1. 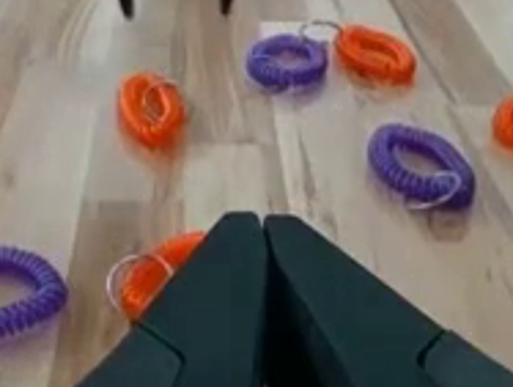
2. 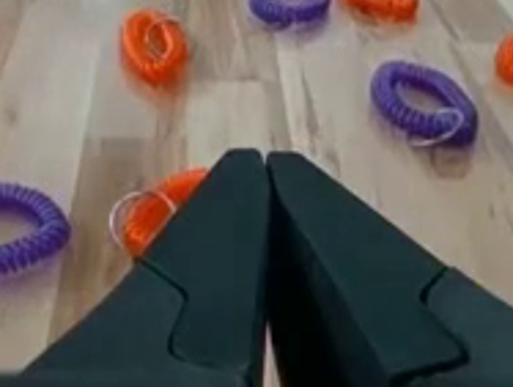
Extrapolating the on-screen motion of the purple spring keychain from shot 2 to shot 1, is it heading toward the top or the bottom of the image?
the bottom

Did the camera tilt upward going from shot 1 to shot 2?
no

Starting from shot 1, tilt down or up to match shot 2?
down

